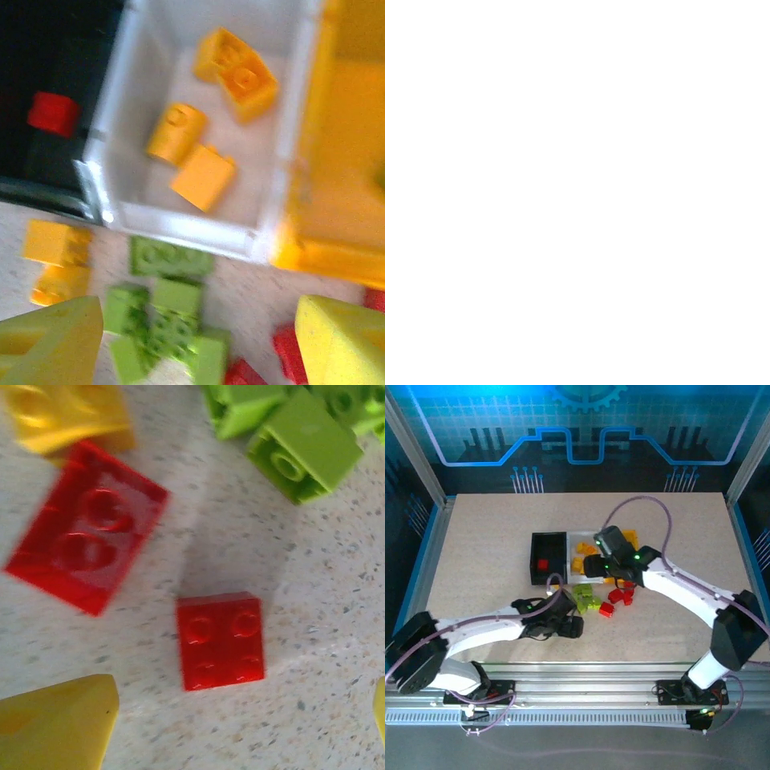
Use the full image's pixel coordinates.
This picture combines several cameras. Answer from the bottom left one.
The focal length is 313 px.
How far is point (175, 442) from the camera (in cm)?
12.3
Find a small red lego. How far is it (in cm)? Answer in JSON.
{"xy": [220, 640], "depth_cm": 11.0}
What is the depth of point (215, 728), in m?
0.136
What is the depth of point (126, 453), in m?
0.119
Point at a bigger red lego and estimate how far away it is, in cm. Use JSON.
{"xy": [84, 538], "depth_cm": 9.9}
